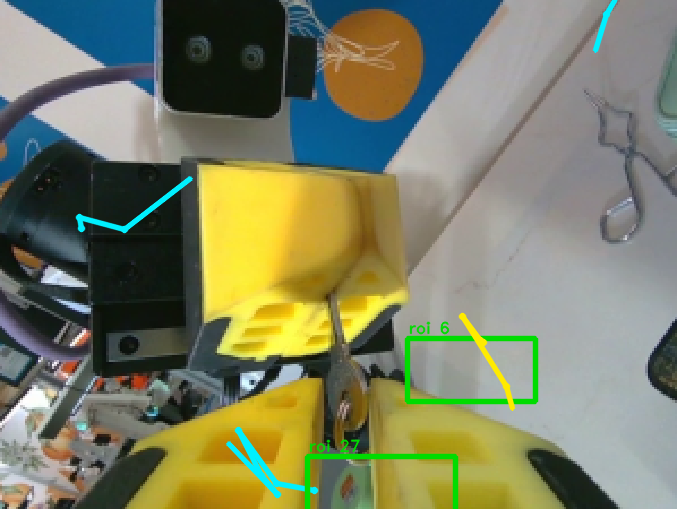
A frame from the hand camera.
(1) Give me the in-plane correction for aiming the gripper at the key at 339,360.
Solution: Aligning the claw with the key at 339,360 in the tool frame takes 0.002 metres left and 0.008 metres up.
